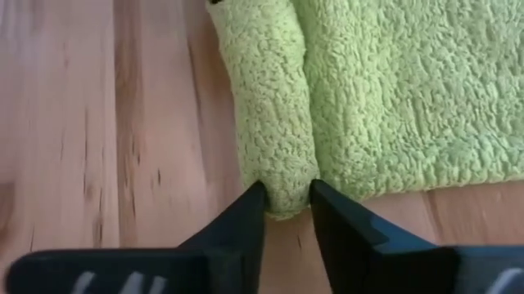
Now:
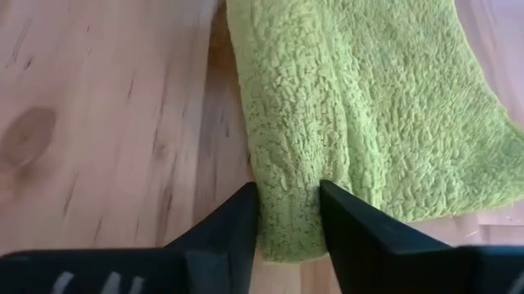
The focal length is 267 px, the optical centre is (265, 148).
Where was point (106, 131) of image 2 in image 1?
[50, 185]
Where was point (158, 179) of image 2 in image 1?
[90, 214]
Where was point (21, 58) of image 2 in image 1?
out of view
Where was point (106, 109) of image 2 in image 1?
[47, 168]
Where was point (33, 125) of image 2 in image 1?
[2, 195]
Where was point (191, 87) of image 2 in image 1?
[106, 129]
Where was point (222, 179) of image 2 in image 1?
[139, 202]
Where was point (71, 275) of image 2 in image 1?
on the gripper
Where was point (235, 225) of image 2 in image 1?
on the gripper
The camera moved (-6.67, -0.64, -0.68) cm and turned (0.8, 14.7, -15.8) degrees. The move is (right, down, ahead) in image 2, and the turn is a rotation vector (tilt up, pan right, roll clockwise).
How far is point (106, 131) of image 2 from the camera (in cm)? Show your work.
In image 1: (50, 185)
Lens distortion: small
With the camera's turn undone = (50, 185) rotated by (-0.8, -14.7, 15.8) degrees = (-100, 111)
Parallax in x = -100 - 106 = -206 px
Pixels from centre = -100 - 265 = -365 px
Depth = (focal length × move right - pixels from centre × move ahead) / parallax = (267 × (-6.67) - (-365) × (-0.68)) / (-206) = (-1780.89 - 248.2) / (-206) = -2029.09 / (-206) = 9.8 cm
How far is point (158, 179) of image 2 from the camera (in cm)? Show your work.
In image 1: (90, 214)
Lens distortion: small
With the camera's turn undone = (90, 214) rotated by (-0.8, -14.7, 15.8) degrees = (-48, 161)
Parallax in x = -48 - 158 = -206 px
Pixels from centre = -48 - 265 = -313 px
Depth = (focal length × move right - pixels from centre × move ahead) / parallax = (267 × (-6.67) - (-313) × (-0.68)) / (-206) = (-1780.89 - 212.84) / (-206) = -1993.73 / (-206) = 9.7 cm
